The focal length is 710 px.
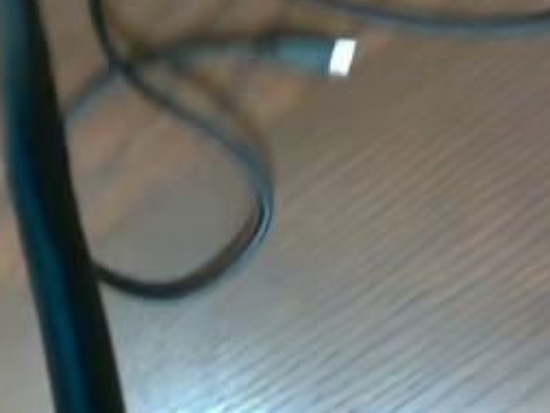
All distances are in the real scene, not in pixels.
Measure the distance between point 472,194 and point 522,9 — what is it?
0.065 m

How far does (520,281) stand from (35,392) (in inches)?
7.63

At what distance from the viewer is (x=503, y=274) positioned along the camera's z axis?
283 millimetres

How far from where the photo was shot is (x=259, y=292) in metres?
0.282

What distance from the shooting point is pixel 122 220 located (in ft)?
0.908

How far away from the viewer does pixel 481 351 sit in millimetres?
286

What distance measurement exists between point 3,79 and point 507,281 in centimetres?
20.5

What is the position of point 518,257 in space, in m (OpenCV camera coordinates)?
(0.085, 0.019, 0.282)

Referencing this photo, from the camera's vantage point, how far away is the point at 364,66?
0.894ft

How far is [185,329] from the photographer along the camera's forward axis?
0.283 meters

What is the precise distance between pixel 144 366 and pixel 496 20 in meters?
0.182

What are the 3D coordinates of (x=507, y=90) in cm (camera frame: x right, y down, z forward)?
(7.8, -4.0, 27.5)

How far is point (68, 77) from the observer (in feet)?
0.884

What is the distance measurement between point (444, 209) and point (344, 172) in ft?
0.124

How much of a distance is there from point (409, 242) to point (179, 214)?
0.086m

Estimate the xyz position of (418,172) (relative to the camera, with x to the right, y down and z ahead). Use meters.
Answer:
(0.050, -0.012, 0.278)

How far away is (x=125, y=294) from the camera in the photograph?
280 millimetres

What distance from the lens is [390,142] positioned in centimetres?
27.6
